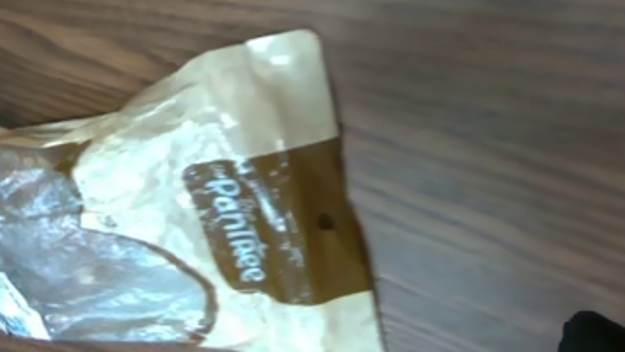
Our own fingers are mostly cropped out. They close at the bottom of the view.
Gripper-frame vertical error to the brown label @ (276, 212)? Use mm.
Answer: It's 56 millimetres down in the gripper's frame.
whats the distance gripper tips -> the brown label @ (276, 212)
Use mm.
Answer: I'd put it at 136 millimetres.
